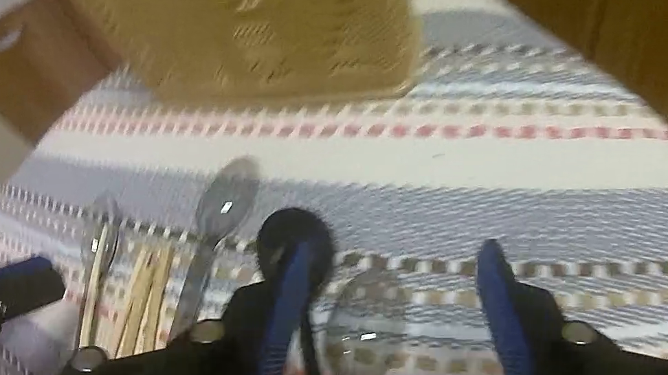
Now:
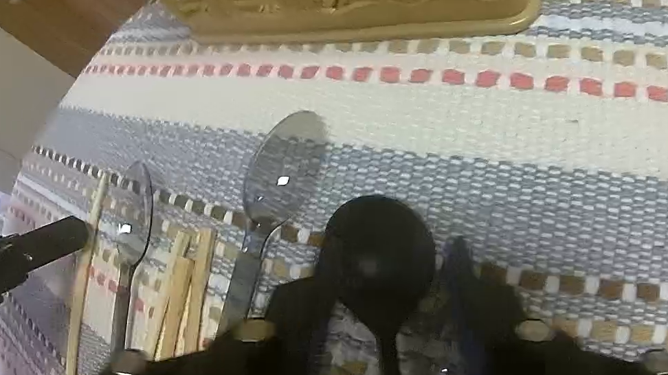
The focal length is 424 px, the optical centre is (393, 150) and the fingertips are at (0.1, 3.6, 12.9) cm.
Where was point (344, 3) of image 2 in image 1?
[276, 77]
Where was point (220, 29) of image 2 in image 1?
[181, 95]
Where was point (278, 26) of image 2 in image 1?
[227, 93]
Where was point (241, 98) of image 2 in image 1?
[195, 148]
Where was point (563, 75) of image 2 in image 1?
[431, 124]
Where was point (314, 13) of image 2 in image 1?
[254, 84]
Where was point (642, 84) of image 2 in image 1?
[491, 126]
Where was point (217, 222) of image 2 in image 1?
[174, 241]
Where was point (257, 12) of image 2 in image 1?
[211, 82]
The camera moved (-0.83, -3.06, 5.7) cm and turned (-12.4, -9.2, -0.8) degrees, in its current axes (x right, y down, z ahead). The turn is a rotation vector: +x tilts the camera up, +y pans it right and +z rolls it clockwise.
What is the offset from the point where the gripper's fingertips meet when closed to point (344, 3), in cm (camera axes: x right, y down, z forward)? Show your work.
In image 1: (276, 77)
Lens distortion: too large to triangulate
Depth by eye ~ 16.0 cm
Right of the camera ~ -1.9 cm
Down from the camera ~ -5.8 cm
From the fingertips = (right, down, depth) - fingertips = (-1.9, -5.8, 16.0) - (0.1, 3.6, 12.9) = (-2.0, -9.4, 3.1) cm
Is that point where the fingertips would close? no
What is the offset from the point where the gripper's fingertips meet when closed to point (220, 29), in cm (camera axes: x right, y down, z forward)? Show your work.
In image 1: (181, 95)
Lens distortion: too large to triangulate
Depth by eye ~ 19.7 cm
Right of the camera ~ -8.8 cm
Down from the camera ~ -6.2 cm
From the fingertips = (right, down, depth) - fingertips = (-8.8, -6.2, 19.7) - (0.1, 3.6, 12.9) = (-8.9, -9.8, 6.8) cm
Is that point where the fingertips would close? no
